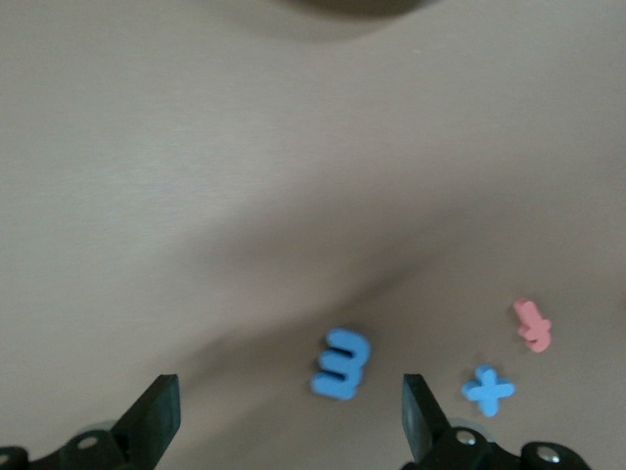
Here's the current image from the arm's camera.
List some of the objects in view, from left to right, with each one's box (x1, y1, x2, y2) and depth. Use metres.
1. blue number three: [311, 328, 370, 400], 0.211 m
2. blue plus sign: [462, 364, 515, 417], 0.226 m

